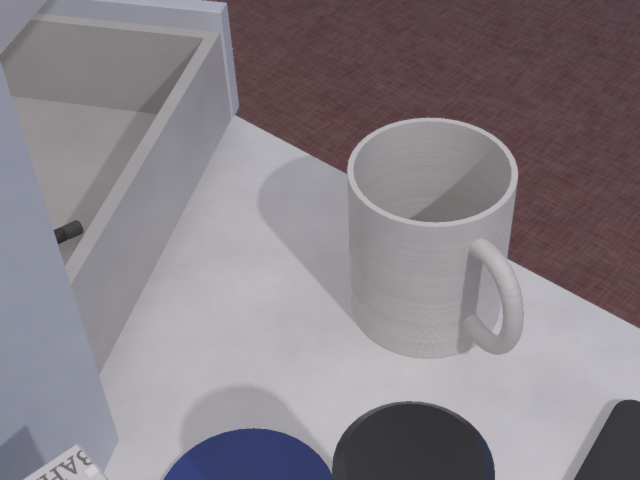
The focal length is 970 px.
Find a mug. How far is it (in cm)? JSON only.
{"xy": [433, 264], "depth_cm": 46.5}
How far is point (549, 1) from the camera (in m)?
2.384
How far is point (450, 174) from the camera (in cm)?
52.8
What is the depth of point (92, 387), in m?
0.444
